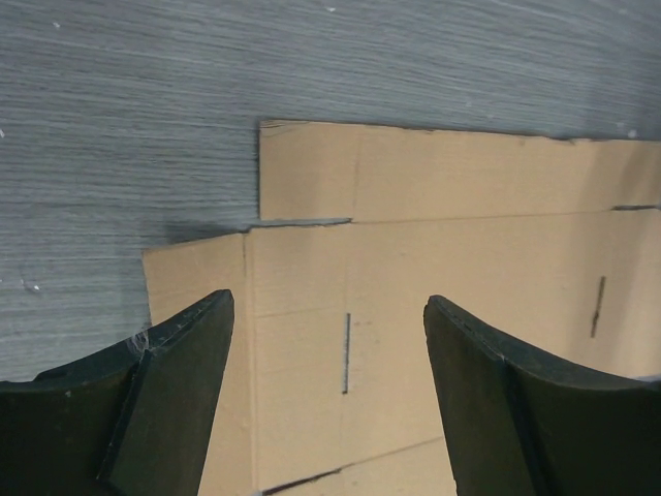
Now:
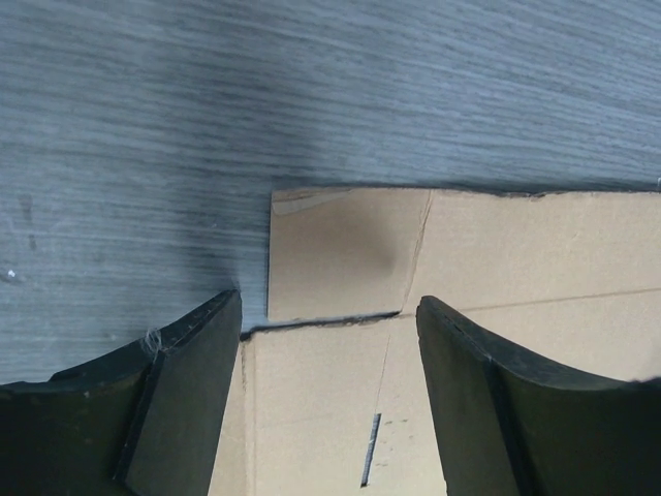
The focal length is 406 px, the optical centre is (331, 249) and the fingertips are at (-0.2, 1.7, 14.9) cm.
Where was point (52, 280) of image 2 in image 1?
[63, 290]
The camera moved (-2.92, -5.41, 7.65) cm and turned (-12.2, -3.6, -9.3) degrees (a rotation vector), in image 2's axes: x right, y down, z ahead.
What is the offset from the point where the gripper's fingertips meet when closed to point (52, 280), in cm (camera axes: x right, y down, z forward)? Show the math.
Match in image 1: (63, 290)
Lens distortion: small
Without the rotation = (63, 290) rotated by (12.2, 3.6, 9.3) degrees = (99, 163)
Shift in y = 163 - 280 = -117 px
Pixels from centre = 163 - 249 = -86 px
Depth = (focal length * move down - pixels from centre * move ahead) / shift = (406 * (-5.41) - (-86) * 7.65) / (-117) = (-2196.46 - (-657.9)) / (-117) = -1538.56 / (-117) = 13.2 cm
Right of the camera = (x - centre x) * depth / focal length = (52 - 331) * 13.2 / 406 = -9.1 cm
Down from the camera = (y - centre y) * depth / focal length = (280 - 249) * 13.2 / 406 = 1.0 cm
From the fingertips = (right, down, depth) - fingertips = (-9.1, 1.0, 13.2) - (-0.2, 1.7, 14.9) = (-8.9, -0.7, -1.7) cm
Would the fingertips close on that exact spot? no
